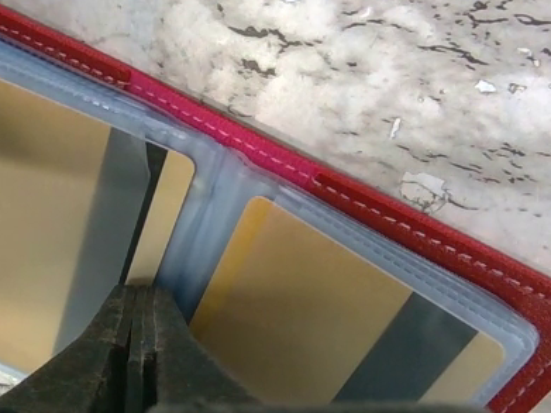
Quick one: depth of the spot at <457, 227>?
4.8 in.

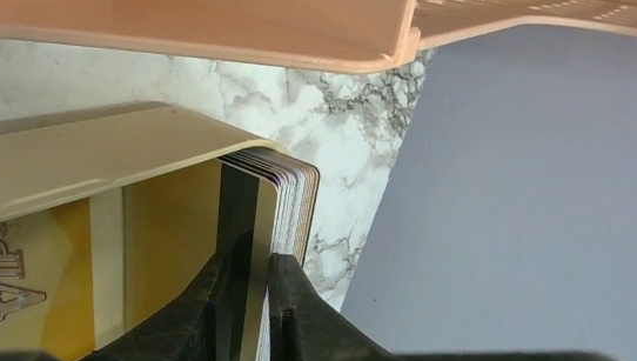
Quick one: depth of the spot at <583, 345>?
14.7 in.

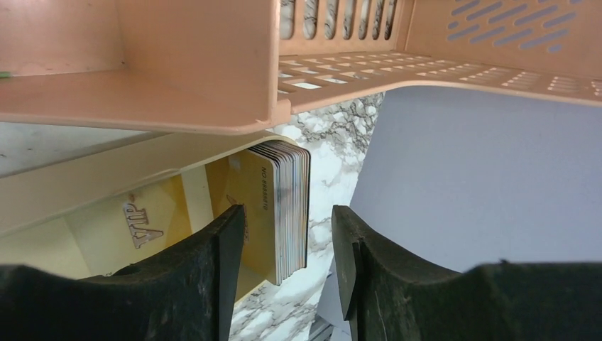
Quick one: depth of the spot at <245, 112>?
3.5 in.

